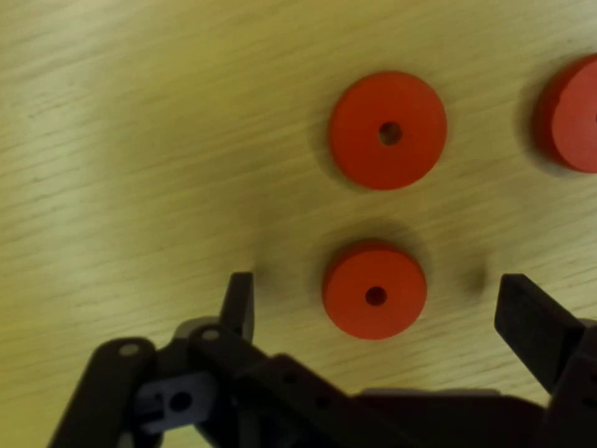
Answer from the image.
What is the distance between the camera and the spot at 214,350?
Answer: 10.8 cm
At what distance from the camera does the spot at 485,193 appear?
Answer: 16.0 cm
Roughly how far is the spot at 189,264 from the spot at 411,318 in the actual scene?
Answer: 8.3 cm
How far apart are the spot at 575,275 and the spot at 19,327 in real space, point to point?
Answer: 21.2 cm
Which one's nearer, the spot at 189,264 or the spot at 591,370?
Answer: the spot at 591,370
Tell me the distance from the viewpoint to the spot at 411,318.
Answer: 16.4 cm
What's the depth of the spot at 575,275 in this frame?
Answer: 17.0 cm
What is the distance between the camera and the spot at 19,327?
Answer: 17.6 cm
